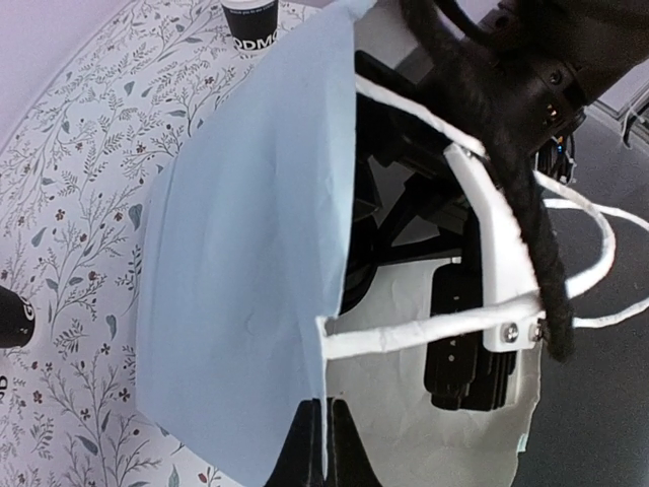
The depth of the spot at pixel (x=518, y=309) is 9.8 centimeters.
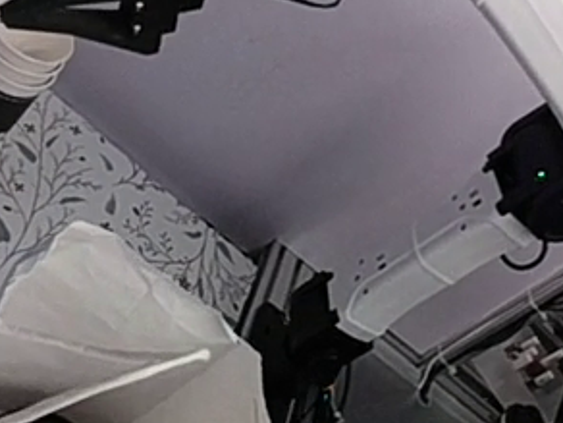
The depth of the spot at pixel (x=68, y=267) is 30.1 centimeters.
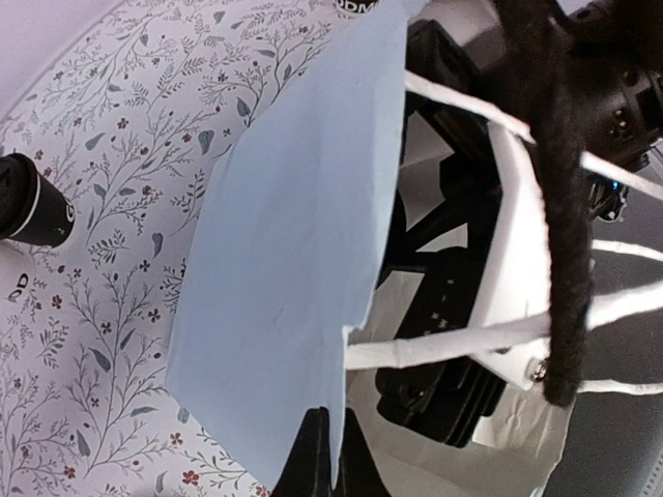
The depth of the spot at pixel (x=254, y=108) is 39.9 centimeters.
